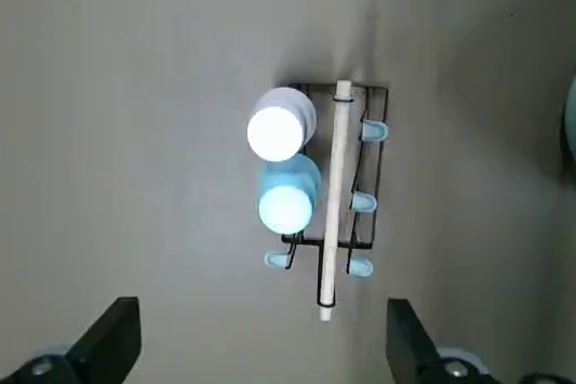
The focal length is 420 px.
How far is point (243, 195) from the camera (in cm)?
60.5
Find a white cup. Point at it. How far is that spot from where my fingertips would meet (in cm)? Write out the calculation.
Where the fingertips would meet: at (266, 304), depth ≈ 15.6 cm
White cup: at (283, 126), depth ≈ 41.4 cm
Ahead = object depth - fingertip depth = 41.4 - 15.6 = 25.8 cm
Right of the fingertips ≈ 0.4 cm
Down from the fingertips ≈ -9.2 cm
Total distance = √(ahead² + right² + down²) = √(25.8² + 0.4² + (-9.2)²) = 27.4 cm
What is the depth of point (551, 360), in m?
0.628
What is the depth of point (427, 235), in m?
0.599
